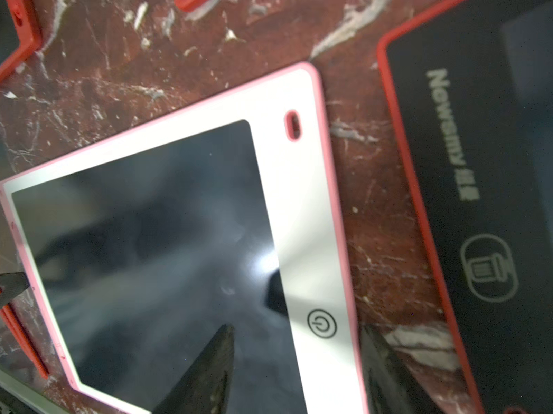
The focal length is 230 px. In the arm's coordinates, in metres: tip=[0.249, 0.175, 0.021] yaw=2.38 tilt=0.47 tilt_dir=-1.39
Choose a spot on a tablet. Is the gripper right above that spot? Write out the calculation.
Tablet: at (177, 229)
Where the gripper would land: (303, 322)
Gap right in the picture ≈ -0.070 m
Gap up in the picture ≈ 0.031 m
Picture right, in the arm's axes = (cos(yaw), sin(yaw)) = (cos(2.38), sin(2.38)) = (-0.724, 0.690)
Picture up, in the arm's axes = (-sin(yaw), cos(yaw)) = (-0.690, -0.724)
Move = gap right · picture right + gap up · picture up = -0.070 · (-0.724, 0.690) + 0.031 · (-0.690, -0.724) = (0.029, -0.071) m
Goal = tip + move = (0.249, 0.175) + (0.029, -0.071) = (0.278, 0.104) m
Distance to move = √(0.029² + (-0.071)²) = 0.077 m
Lined up (within 0.02 m)? 0.077 ≥ 0.02, so no
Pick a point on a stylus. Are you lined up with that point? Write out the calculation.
Stylus: at (25, 347)
Where the gripper would land: (303, 322)
Gap right in the picture ≈ -0.325 m
Gap up in the picture ≈ -0.127 m
Picture right, in the arm's axes = (cos(yaw), sin(yaw)) = (cos(2.38), sin(2.38)) = (-0.724, 0.690)
Picture up, in the arm's axes = (-sin(yaw), cos(yaw)) = (-0.690, -0.724)
Move = gap right · picture right + gap up · picture up = -0.325 · (-0.724, 0.690) + (-0.127) · (-0.690, -0.724) = (0.323, -0.132) m
Goal = tip + move = (0.249, 0.175) + (0.323, -0.132) = (0.572, 0.043) m
Distance to move = √(0.323² + (-0.132)²) = 0.349 m
Lined up (within 0.02 m)? 0.349 ≥ 0.02, so no
